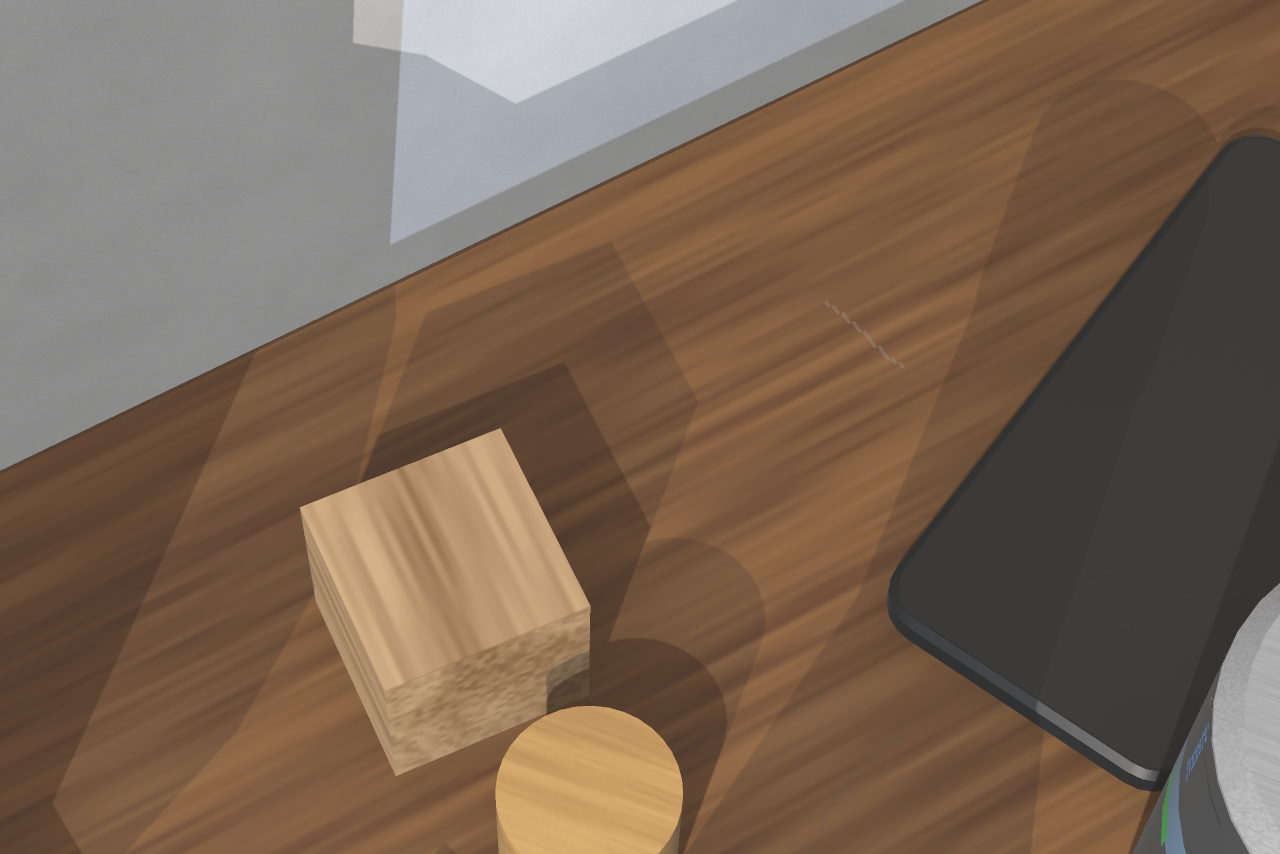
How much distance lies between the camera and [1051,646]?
1.875 feet

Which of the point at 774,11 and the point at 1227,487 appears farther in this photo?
the point at 774,11

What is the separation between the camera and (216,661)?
0.575m

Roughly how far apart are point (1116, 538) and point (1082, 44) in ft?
0.411

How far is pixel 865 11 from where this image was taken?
29.59 inches

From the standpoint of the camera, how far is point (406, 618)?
21.10 inches

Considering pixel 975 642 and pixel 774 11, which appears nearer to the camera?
pixel 975 642

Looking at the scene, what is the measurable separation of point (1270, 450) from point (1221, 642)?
0.044 meters

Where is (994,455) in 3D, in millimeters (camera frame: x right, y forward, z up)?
(70, 591, -6)

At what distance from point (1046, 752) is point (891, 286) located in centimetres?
10.7

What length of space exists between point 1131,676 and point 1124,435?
53 millimetres

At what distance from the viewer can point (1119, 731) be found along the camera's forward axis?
0.563 metres

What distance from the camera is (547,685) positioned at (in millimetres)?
560

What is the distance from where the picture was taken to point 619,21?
27.31 inches

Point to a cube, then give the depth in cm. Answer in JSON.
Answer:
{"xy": [449, 600], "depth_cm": 53.8}

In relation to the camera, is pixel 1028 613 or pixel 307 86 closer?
pixel 1028 613

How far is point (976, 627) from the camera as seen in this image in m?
0.573

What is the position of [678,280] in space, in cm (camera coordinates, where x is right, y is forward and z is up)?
(0.8, 61.9, 3.0)
